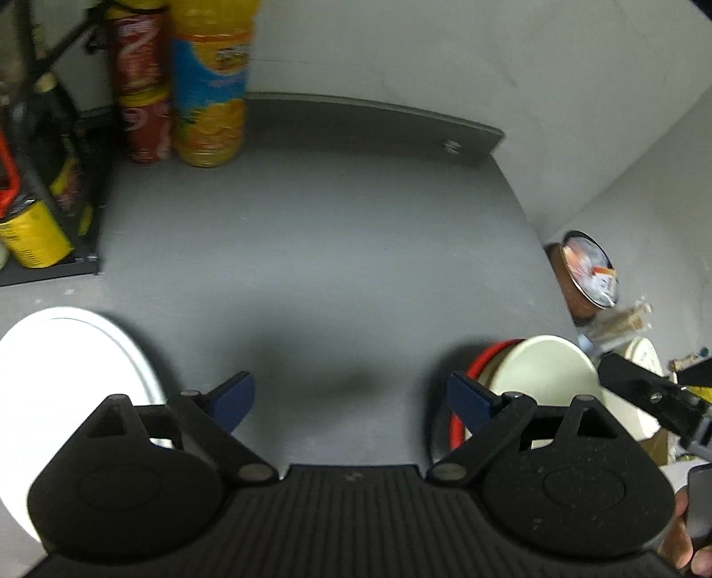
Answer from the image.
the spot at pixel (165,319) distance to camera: 0.260 meters
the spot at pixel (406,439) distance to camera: 0.278 meters
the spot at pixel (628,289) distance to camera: 0.732 meters
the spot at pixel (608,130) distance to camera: 0.509 meters
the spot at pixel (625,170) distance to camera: 0.674 meters
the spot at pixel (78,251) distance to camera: 0.214 meters
